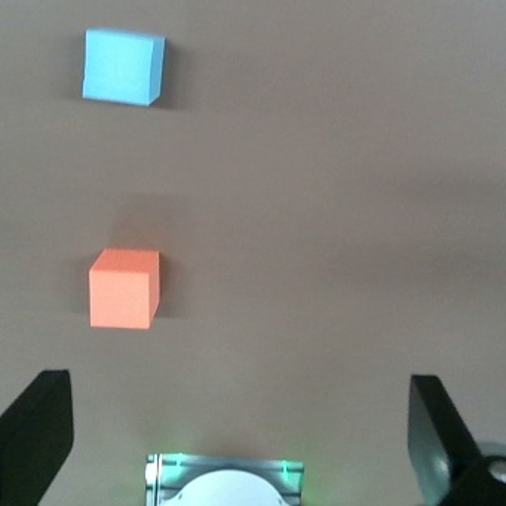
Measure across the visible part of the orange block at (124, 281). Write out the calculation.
Real size ~ 8.2 cm
Edge pixels: (124, 250), (124, 327)
Size in pixels = 327 - 250 = 77 px
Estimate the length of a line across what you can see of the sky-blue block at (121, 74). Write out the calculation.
Real size ~ 6.1 cm
Edge pixels: (119, 101), (126, 33)
Size in pixels = sqrt((126 - 119)**2 + (101 - 33)**2) = 68 px
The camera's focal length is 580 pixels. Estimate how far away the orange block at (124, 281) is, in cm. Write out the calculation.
Distance from the camera = focal length * real size / size in pixels = 580 * 8.2 / 77 = 61.8 cm
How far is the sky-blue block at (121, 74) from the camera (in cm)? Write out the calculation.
Distance from the camera = focal length * real size / size in pixels = 580 * 6.1 / 68 = 52.0 cm
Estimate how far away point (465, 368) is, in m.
0.692
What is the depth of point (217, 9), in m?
0.567
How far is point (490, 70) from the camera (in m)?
0.594
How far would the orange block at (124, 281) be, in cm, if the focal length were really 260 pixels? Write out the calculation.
Distance from the camera = focal length * real size / size in pixels = 260 * 8.2 / 77 = 27.7 cm
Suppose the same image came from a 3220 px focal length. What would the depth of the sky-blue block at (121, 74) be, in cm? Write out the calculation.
Distance from the camera = focal length * real size / size in pixels = 3220 * 6.1 / 68 = 288.9 cm
